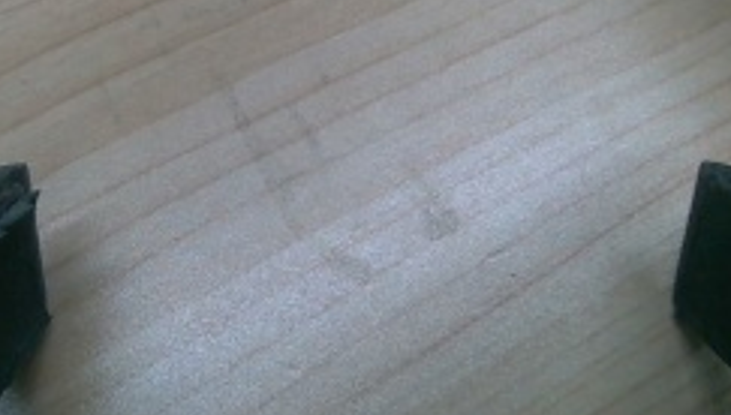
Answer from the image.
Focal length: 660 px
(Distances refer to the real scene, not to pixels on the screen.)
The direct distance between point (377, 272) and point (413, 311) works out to 0.8 cm.
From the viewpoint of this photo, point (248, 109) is 10.8 cm away.
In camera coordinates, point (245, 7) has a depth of 11.6 cm.
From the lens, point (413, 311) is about 9.9 cm away.
